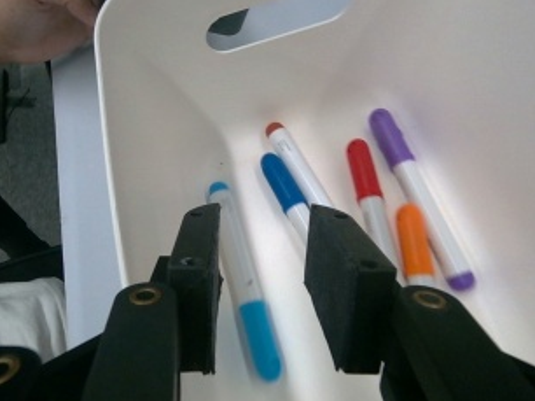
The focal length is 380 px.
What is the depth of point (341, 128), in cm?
27.9
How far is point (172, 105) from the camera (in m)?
0.23
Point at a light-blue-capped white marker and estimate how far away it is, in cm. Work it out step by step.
Position in the image: (247, 286)
Opposite edges: (222, 182), (268, 380)
Apparent size = sqrt((268 - 222)^2 + (380 - 182)^2) = 203 px
Physical size ≈ 13.1 cm
Depth = focal length * physical size / apparent size = 380 * 13.1 / 203 = 24.5 cm
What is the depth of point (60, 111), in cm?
34.0
